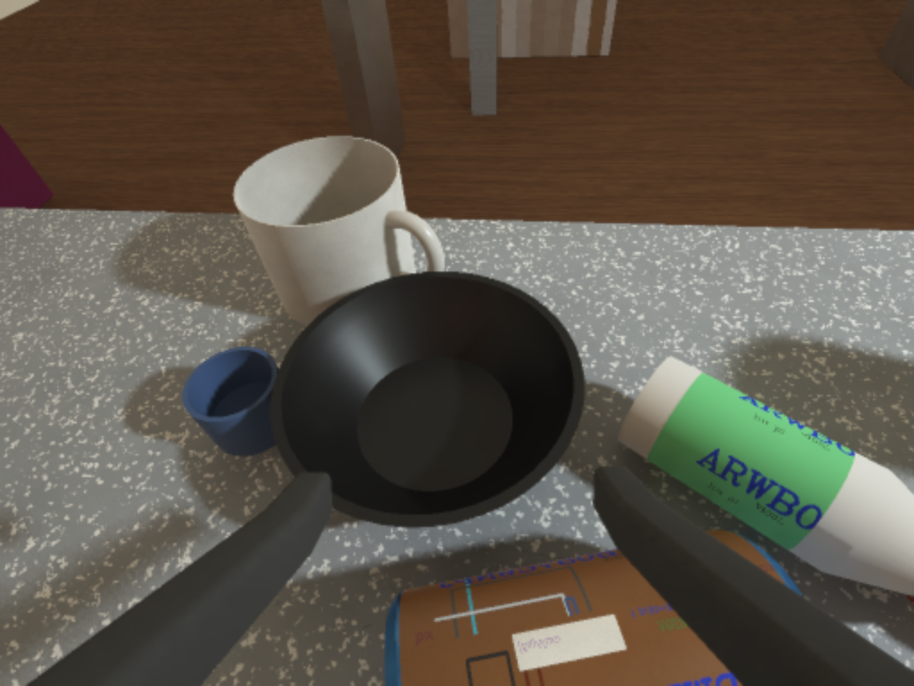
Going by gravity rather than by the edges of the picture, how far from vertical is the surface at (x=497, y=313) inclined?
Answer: About 34 deg
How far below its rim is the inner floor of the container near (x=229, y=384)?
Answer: About 0.03m
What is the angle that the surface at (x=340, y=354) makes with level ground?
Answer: About 54 deg
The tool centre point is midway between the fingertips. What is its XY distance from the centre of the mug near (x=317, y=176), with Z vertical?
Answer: About 0.22m
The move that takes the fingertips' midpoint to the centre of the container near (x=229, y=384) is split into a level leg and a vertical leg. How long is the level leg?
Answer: About 0.15m
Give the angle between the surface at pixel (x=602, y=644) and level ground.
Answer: About 1 deg
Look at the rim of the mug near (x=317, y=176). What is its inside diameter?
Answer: About 0.09m
